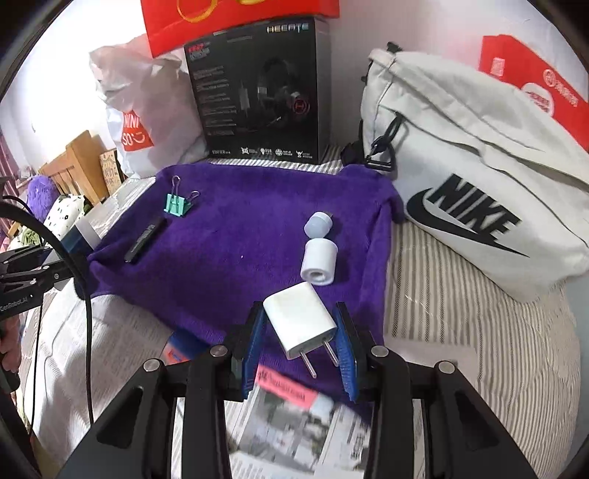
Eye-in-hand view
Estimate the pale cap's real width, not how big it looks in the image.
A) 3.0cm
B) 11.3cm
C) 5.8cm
A)
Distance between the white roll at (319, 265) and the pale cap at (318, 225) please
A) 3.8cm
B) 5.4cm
B)
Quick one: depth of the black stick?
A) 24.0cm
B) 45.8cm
A)
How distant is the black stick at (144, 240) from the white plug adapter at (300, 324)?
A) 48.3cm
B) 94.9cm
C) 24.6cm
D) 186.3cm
C)
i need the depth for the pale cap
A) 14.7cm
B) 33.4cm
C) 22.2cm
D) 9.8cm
C)
